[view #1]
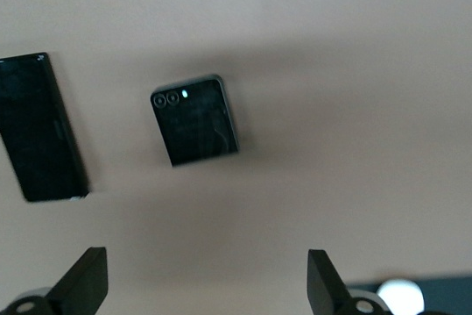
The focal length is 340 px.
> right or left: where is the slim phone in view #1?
left
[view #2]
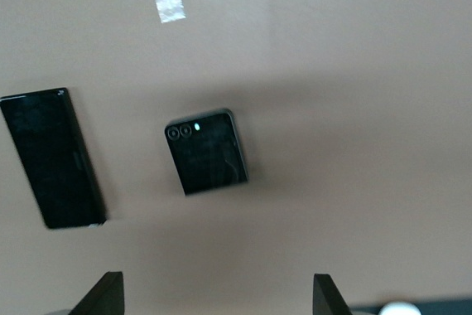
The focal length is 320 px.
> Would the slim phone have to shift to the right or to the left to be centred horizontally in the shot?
right
